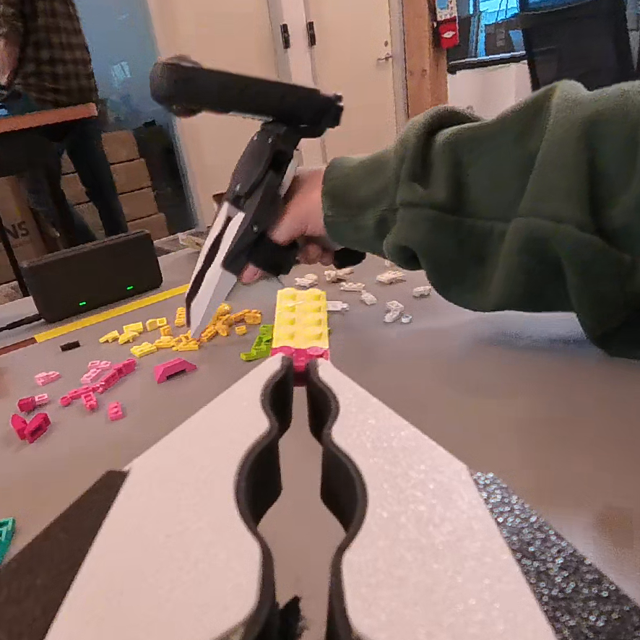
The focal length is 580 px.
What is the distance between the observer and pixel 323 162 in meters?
5.062

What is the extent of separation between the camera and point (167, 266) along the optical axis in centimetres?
71.2

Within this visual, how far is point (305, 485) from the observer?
26.8 cm

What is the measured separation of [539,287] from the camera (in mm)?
365

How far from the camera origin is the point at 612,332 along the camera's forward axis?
0.358 meters

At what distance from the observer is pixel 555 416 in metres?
0.298

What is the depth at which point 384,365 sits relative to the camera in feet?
1.251

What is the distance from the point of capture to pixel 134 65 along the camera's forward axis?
406.7 centimetres

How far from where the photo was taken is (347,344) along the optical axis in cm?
42.2
